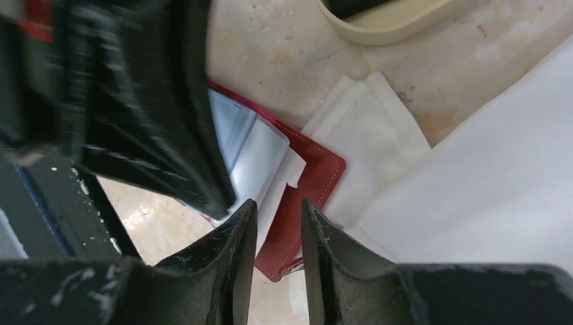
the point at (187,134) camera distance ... 13 centimeters.
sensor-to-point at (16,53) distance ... 9 centimeters.
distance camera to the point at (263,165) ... 20 centimeters.
